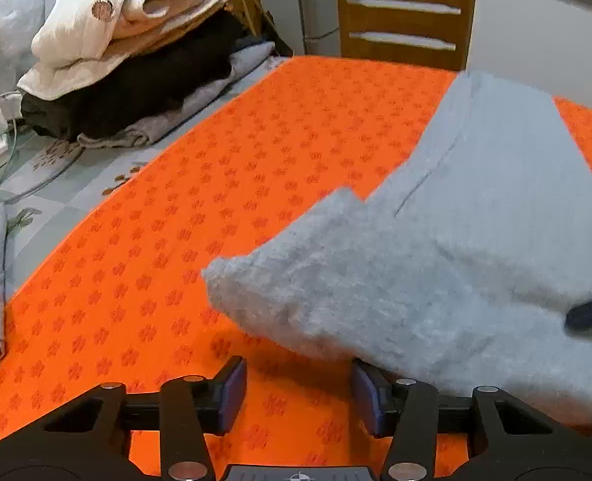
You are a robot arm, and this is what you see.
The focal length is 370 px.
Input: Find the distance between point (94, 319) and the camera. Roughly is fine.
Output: About 21 cm.
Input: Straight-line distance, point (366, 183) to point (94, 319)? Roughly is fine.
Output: About 21 cm.
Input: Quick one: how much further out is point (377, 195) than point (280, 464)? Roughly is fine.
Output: About 10 cm.
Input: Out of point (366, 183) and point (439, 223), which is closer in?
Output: Point (439, 223).
